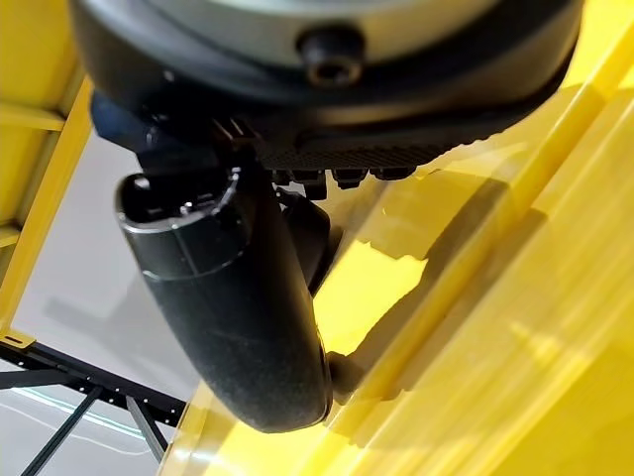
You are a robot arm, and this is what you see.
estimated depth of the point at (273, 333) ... 0.065 m
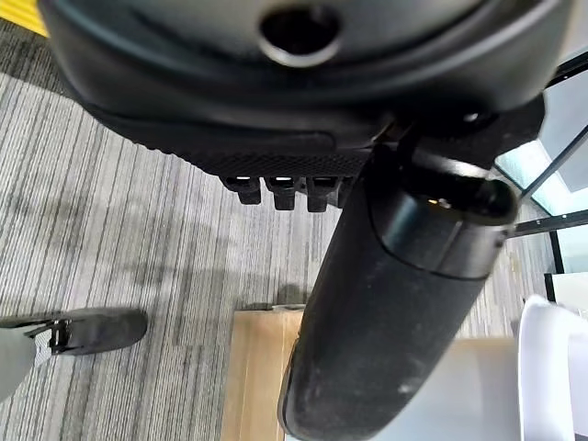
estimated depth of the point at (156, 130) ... 0.060 m
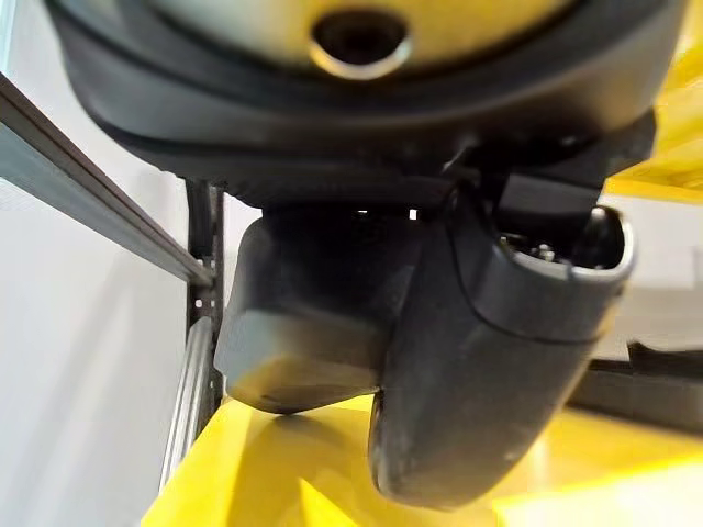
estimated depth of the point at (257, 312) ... 0.090 m
